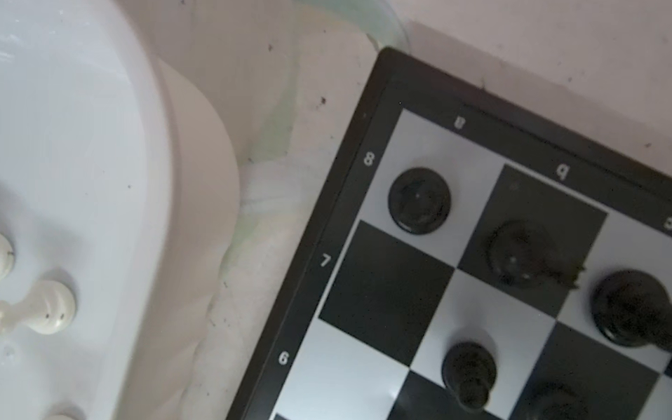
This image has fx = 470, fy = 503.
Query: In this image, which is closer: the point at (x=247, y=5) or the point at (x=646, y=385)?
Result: point at (x=646, y=385)
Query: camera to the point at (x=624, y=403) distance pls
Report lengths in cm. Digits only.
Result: 12.5
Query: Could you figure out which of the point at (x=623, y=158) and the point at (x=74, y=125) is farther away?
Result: point at (x=74, y=125)
